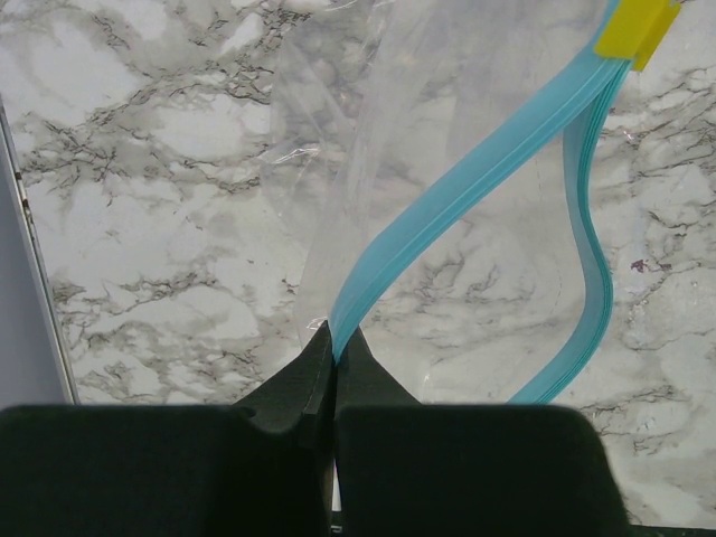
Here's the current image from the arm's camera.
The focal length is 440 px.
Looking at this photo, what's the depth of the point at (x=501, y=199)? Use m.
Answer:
0.318m
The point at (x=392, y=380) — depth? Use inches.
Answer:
3.6in
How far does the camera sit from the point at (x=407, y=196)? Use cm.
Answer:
33.2cm
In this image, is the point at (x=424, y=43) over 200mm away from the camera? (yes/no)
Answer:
yes
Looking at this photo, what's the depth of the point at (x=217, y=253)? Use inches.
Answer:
14.9in
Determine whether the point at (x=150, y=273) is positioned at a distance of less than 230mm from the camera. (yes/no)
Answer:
no
